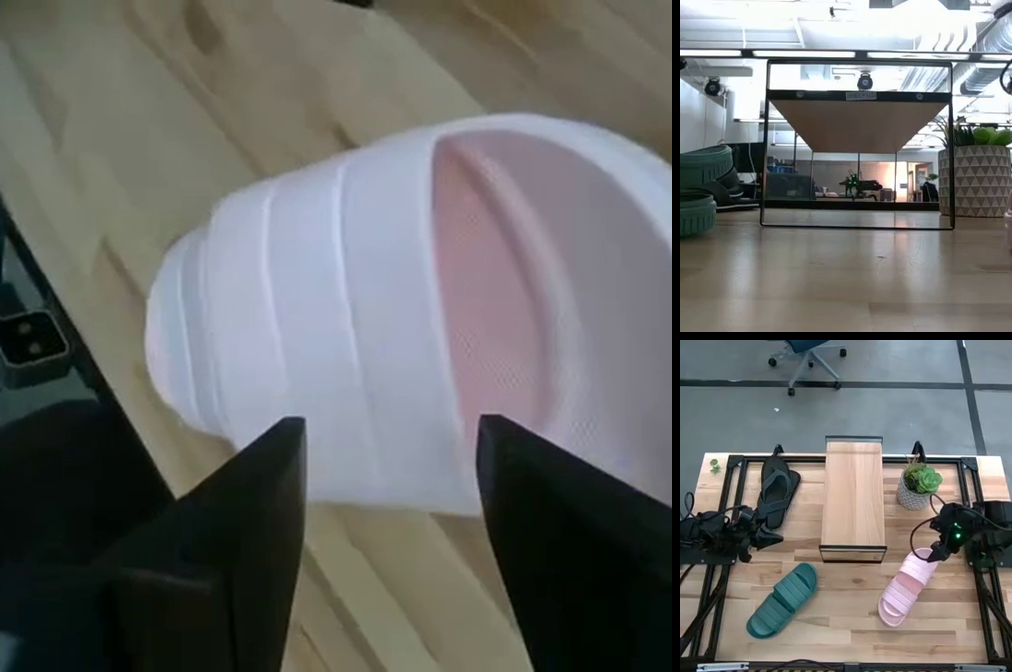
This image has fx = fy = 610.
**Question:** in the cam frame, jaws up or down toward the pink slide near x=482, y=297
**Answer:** Up.

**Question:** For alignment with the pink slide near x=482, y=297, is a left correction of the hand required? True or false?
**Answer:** False.

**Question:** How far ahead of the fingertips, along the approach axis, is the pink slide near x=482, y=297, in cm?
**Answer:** About 5.2 centimeters.

